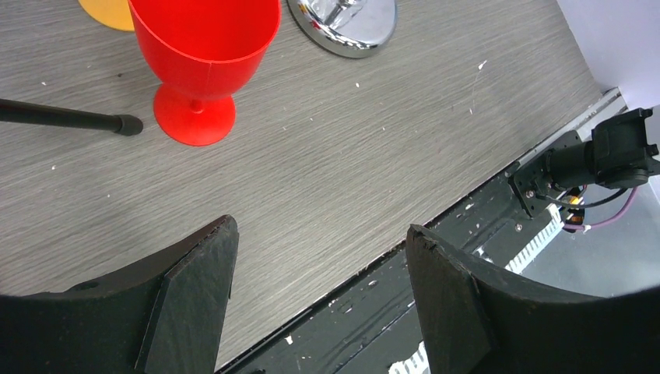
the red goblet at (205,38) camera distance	25.2 cm
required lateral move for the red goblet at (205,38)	left
